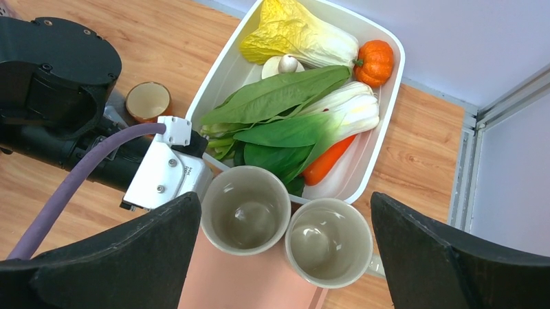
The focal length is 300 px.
- If a perception system reported the carrot's side relative to the gripper in the camera view without error, which side would it report, left or right? Format: JSON
- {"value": "right"}
- Seen from the camera, to align the gripper with the carrot, should I move the gripper left or right? Format: JSON
- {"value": "right"}
- Cropping in from just one edge, from which edge, top or bottom, would the carrot survive longer than the cabbage? Format: JSON
- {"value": "top"}
